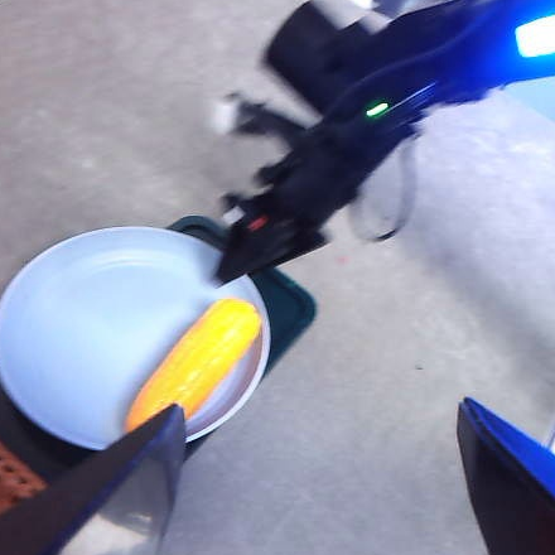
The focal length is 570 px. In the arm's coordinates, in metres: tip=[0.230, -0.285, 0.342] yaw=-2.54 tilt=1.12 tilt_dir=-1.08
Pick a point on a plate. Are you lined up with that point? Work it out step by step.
Plate: pixel (88, 318)
Where the gripper would land, going straight down: below the picture
Gap right in the picture ≈ -0.137 m
Gap up in the picture ≈ 0.239 m
Picture right, in the arm's axes = (cos(yaw), sin(yaw)) = (cos(-2.54), sin(-2.54)) = (-0.824, -0.566)
Picture up, in the arm's axes = (-sin(yaw), cos(yaw)) = (0.566, -0.824)
Move = gap right × picture right + gap up × picture up = -0.137 × (-0.824, -0.566) + 0.239 × (0.566, -0.824) = (0.248, -0.119) m
Goal = tip + move = (0.230, -0.285) + (0.248, -0.119) = (0.478, -0.404) m
Distance to move = √(0.248² + (-0.119)²) = 0.275 m
Lined up (within 0.02 m)? 0.275 ≥ 0.02, so no
